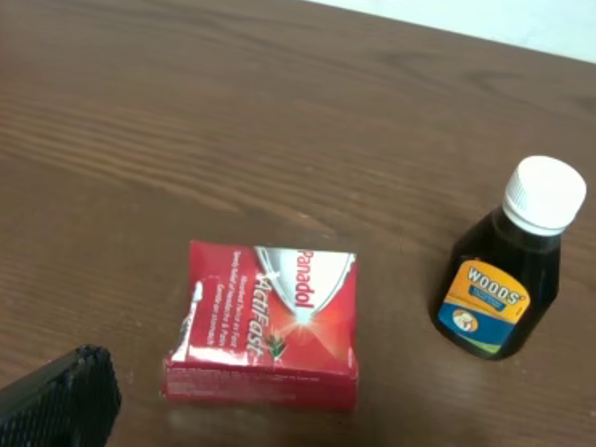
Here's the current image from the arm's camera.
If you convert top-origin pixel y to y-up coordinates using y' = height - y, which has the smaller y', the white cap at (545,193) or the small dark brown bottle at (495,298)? The small dark brown bottle
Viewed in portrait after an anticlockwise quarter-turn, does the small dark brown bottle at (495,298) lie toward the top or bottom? Top
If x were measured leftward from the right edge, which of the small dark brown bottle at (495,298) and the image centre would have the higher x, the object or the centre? The centre
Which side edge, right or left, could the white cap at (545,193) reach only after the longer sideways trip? Left
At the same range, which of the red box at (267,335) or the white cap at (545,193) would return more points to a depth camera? The red box
